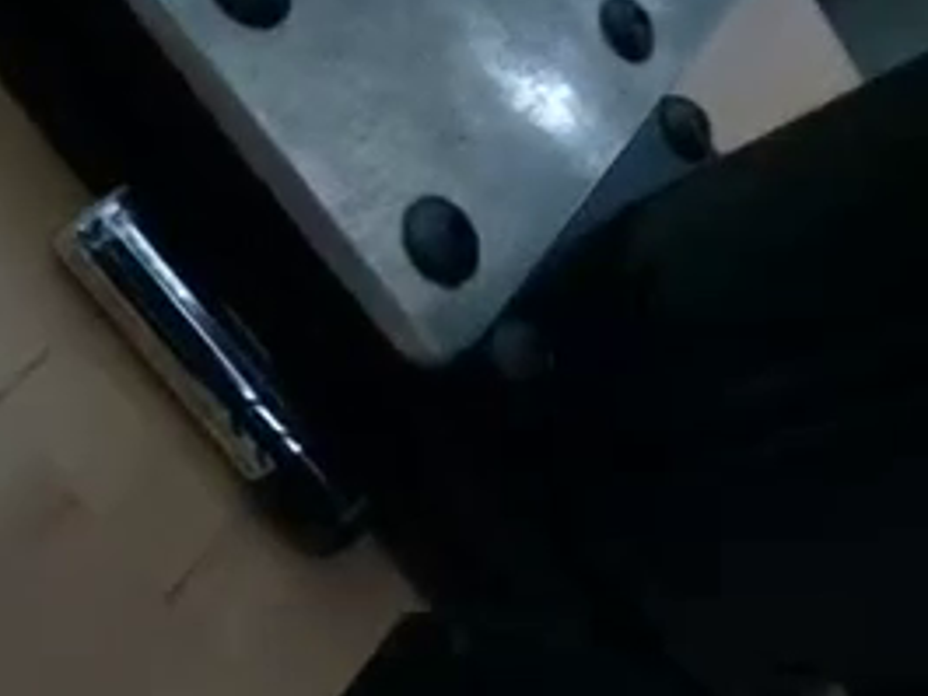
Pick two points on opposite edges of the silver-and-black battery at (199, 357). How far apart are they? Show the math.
Actual span ≈ 4.1 cm
Opposite edges: (85, 215), (349, 542)
Span in pixels = √((349 − 85)² + (542 − 215)²) = 420 px
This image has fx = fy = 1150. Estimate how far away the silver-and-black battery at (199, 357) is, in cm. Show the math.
Depth = focal length × actual span ÷ span in pixels = 1150 × 4.1 ÷ 420 = 11.2 cm
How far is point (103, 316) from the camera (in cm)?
11.0
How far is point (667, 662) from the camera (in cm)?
11.5
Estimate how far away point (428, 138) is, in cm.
11.3
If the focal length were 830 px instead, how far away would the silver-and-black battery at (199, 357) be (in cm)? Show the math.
Depth = focal length × actual span ÷ span in pixels = 830 × 4.1 ÷ 420 = 8.1 cm
